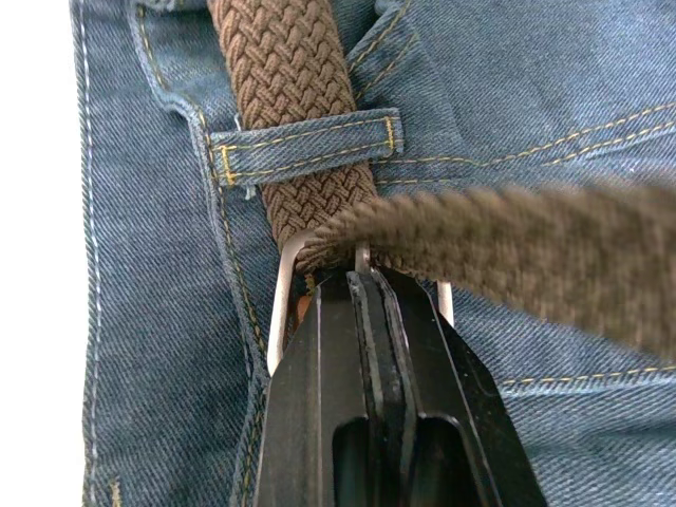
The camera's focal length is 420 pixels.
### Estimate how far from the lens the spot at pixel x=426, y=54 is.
Estimated at 4.5 in.

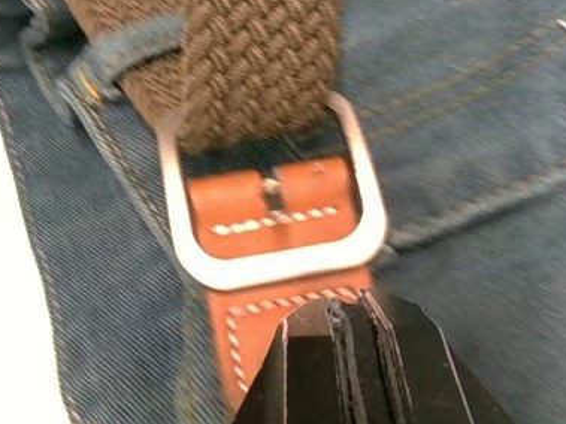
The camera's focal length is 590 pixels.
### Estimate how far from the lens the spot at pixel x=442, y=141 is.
Estimated at 5.3 in.

